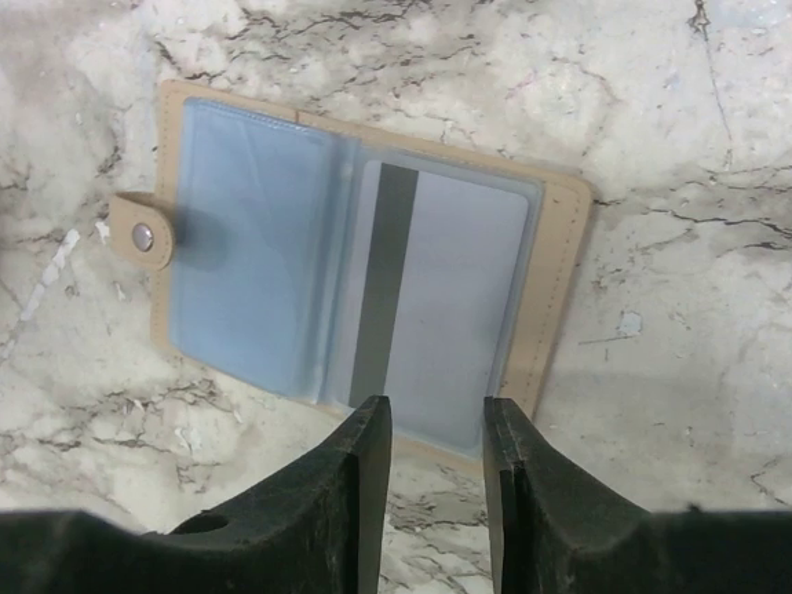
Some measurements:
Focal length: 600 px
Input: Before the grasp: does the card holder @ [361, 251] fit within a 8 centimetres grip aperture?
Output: no
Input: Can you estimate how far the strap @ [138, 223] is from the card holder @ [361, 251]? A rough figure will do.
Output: 8 centimetres
